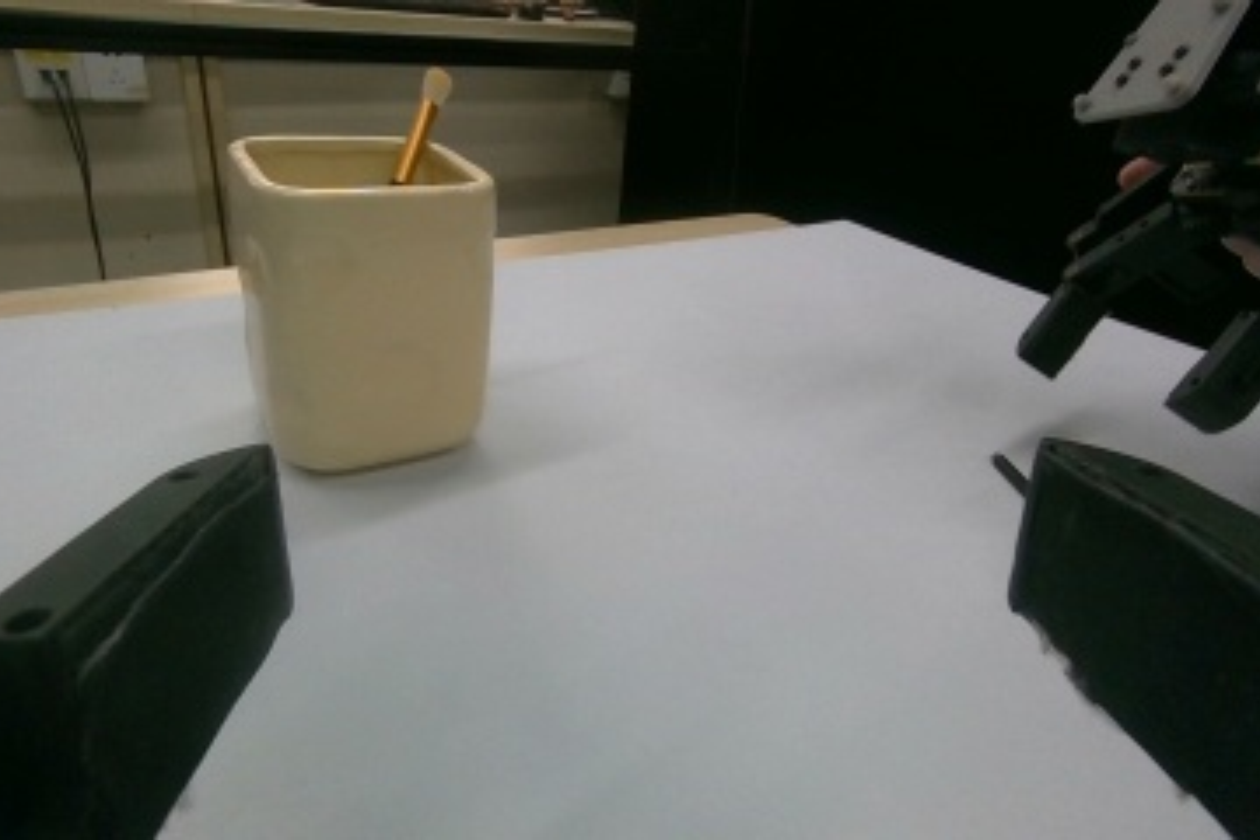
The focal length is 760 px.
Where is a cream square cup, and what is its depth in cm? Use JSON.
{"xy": [358, 253], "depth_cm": 24.6}
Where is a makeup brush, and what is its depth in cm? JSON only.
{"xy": [435, 78], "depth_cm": 30.4}
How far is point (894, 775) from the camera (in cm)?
20.4
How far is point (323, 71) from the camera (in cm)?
143.4
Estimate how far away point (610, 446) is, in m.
0.333
